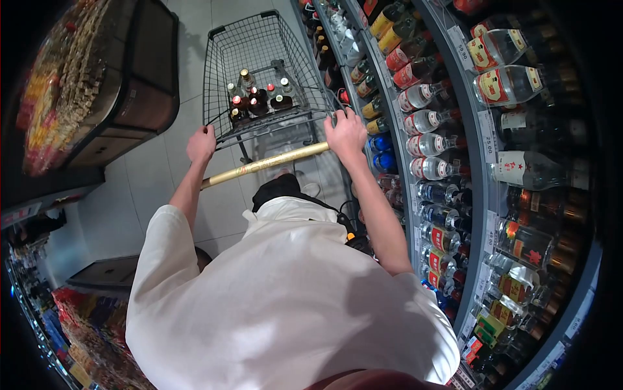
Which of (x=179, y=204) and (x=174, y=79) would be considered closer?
(x=179, y=204)

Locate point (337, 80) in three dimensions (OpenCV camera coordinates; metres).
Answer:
(0.205, -0.699, 1.038)

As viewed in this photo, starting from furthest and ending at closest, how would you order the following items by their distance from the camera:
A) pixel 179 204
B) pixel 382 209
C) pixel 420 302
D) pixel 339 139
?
pixel 339 139 → pixel 382 209 → pixel 179 204 → pixel 420 302

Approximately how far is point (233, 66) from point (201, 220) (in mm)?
1151

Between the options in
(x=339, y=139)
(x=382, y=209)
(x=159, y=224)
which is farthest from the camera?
(x=339, y=139)

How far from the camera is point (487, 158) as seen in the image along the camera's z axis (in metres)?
0.263

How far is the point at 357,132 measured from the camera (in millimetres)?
481

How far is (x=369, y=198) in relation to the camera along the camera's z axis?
443 mm

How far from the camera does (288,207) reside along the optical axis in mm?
546

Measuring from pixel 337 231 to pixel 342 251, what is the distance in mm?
69

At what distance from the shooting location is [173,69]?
1.150m

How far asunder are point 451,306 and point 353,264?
642mm

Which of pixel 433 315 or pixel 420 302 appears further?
pixel 420 302

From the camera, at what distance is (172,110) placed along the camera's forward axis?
1223 mm

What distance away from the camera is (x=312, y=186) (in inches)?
55.56

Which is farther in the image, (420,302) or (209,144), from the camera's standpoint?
(209,144)

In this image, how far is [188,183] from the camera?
41.9cm

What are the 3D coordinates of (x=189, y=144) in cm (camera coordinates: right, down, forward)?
(-35.2, -16.2, 53.1)

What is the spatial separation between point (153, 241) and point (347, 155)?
44.2cm

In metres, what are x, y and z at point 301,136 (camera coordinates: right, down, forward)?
(-0.012, -0.435, 1.384)

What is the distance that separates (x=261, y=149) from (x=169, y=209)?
1183 millimetres

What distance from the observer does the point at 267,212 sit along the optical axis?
1.752ft

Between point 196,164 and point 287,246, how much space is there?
34.1 cm
